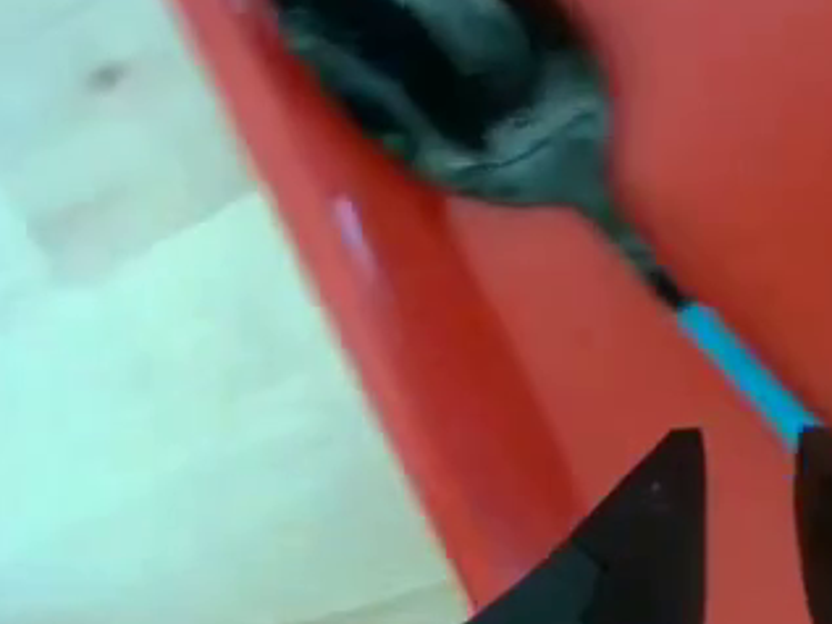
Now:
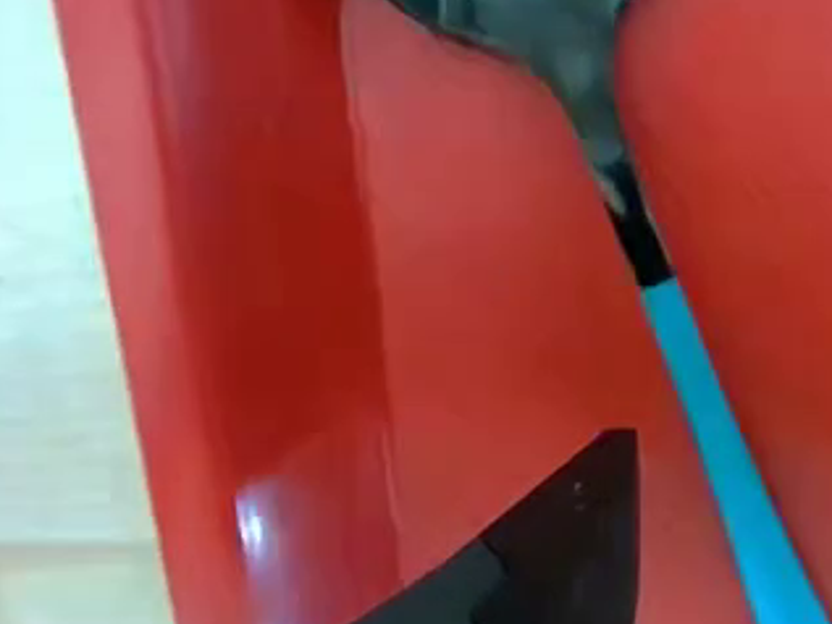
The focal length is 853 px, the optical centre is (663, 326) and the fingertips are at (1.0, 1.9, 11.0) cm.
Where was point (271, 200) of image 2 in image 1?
[442, 341]
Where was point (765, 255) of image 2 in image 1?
[761, 275]
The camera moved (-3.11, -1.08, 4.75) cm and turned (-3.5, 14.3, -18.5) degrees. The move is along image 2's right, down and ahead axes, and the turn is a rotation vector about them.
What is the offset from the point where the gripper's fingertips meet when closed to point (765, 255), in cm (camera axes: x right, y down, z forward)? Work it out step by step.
Same point in image 1: (761, 275)
Lens distortion: small
With the camera's turn undone = (761, 275) rotated by (3.5, -14.3, 18.5) degrees = (570, 223)
Shift in x = 570 - 765 = -195 px
Pixels from centre = 570 - 663 = -93 px
Depth = (focal length * move right - pixels from centre * move ahead) / shift = (853 * (-3.11) - (-93) * 4.75) / (-195) = (-2652.83 - (-441.75)) / (-195) = -2211.08 / (-195) = 11.3 cm
Right of the camera = (x - centre x) * depth / focal length = (765 - 663) * 11.3 / 853 = 1.4 cm
Down from the camera = (y - centre y) * depth / focal length = (255 - 326) * 11.3 / 853 = -0.9 cm
From the fingertips = (right, down, depth) - fingertips = (1.4, -0.9, 11.3) - (1.0, 1.9, 11.0) = (0.4, -2.8, 0.3) cm
Is that point where the fingertips would close? no
